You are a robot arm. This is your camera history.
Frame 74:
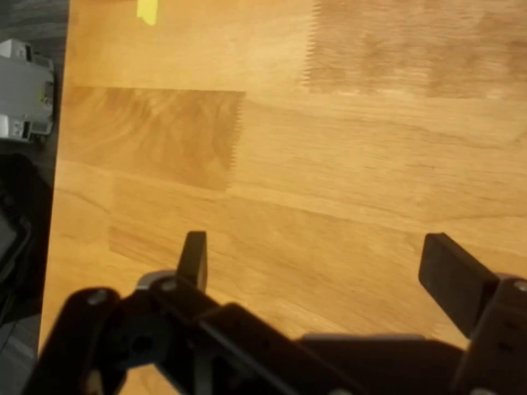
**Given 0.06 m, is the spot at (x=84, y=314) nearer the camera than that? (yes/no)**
No.

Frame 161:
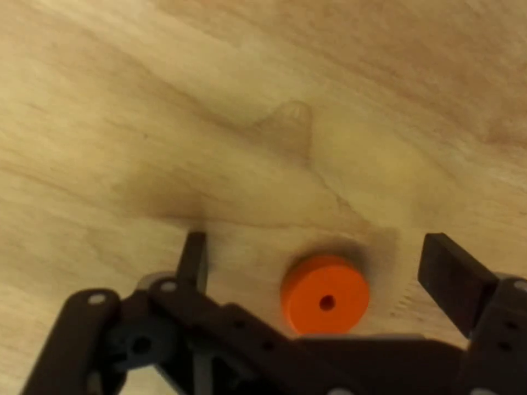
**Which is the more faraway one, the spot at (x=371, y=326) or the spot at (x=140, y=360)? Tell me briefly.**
Farther: the spot at (x=371, y=326)

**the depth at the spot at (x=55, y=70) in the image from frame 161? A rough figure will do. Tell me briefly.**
0.13 m from the camera.

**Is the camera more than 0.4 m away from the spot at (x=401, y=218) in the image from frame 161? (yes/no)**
No.

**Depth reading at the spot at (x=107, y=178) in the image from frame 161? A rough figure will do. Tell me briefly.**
0.14 m from the camera.

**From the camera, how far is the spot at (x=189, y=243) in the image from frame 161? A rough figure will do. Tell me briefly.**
The depth is 0.14 m.

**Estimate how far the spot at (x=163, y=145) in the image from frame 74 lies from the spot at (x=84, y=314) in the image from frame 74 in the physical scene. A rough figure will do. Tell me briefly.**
It comes to 0.26 m.

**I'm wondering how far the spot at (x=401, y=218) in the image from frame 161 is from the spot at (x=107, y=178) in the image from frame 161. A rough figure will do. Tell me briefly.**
Close to 0.12 m.

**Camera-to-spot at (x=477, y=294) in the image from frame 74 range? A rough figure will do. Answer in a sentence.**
The camera is 0.13 m from the spot at (x=477, y=294) in the image from frame 74.

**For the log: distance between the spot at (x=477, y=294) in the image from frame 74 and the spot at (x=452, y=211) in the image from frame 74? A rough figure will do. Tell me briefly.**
Roughly 0.11 m in a straight line.

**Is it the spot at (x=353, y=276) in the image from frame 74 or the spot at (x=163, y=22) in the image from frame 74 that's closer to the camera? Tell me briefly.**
That's the spot at (x=353, y=276) in the image from frame 74.

